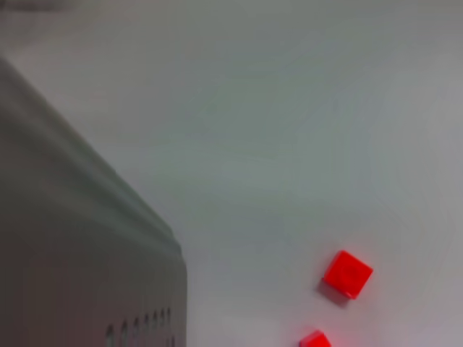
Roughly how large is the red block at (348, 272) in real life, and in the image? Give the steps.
Real size ≈ 1.6 cm
Edge pixels: (337, 289), (357, 260)
Size in the image = sqrt((357 - 337)^2 + (289 - 260)^2) = 35 px
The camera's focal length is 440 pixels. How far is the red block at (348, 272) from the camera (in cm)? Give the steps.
Distance from the camera = focal length * real size / size in the image = 440 * 1.6 / 35 = 20.1 cm
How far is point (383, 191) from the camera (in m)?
0.210
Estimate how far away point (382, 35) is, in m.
0.229
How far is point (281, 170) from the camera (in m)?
0.216
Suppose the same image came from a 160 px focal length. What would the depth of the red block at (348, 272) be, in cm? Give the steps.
Distance from the camera = focal length * real size / size in the image = 160 * 1.6 / 35 = 7.3 cm
